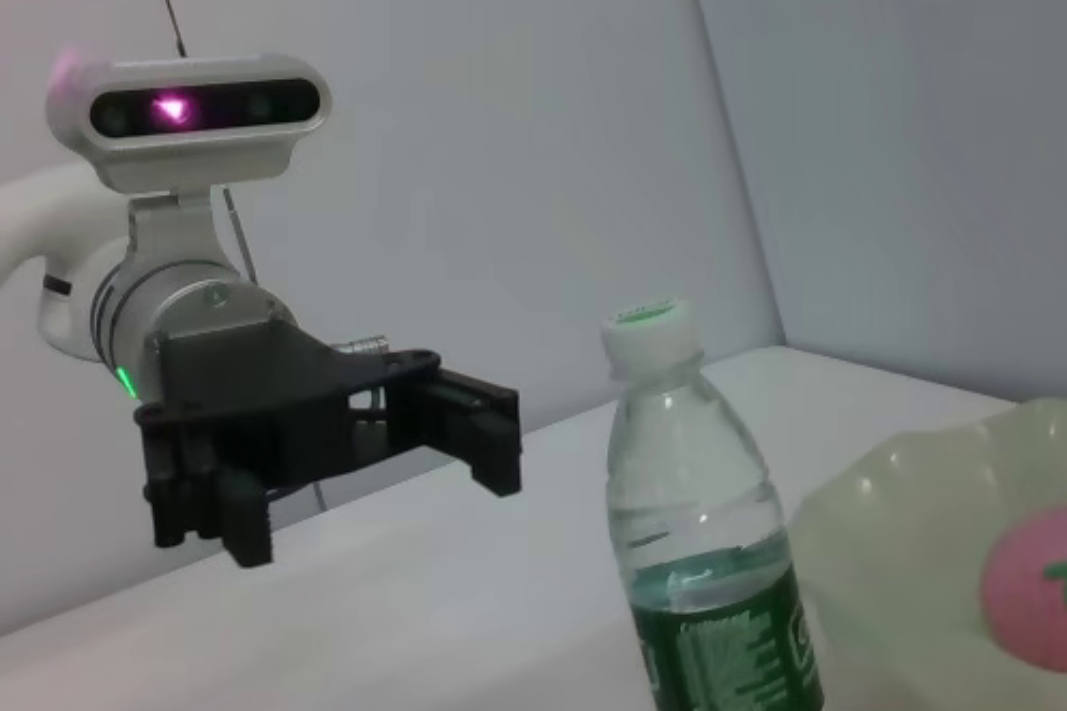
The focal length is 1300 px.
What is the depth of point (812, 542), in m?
0.537
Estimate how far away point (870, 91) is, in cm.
81.6
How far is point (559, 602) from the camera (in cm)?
65.7
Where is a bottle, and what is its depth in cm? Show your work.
Location: (698, 533)
Opposite edges: (616, 559), (781, 521)
Apparent span = sqrt((781 - 616)^2 + (559 - 521)^2) = 169 px
Actual span ≈ 5.8 cm
Depth = focal length * actual span / apparent span = 1300 * 5.8 / 169 = 44.6 cm
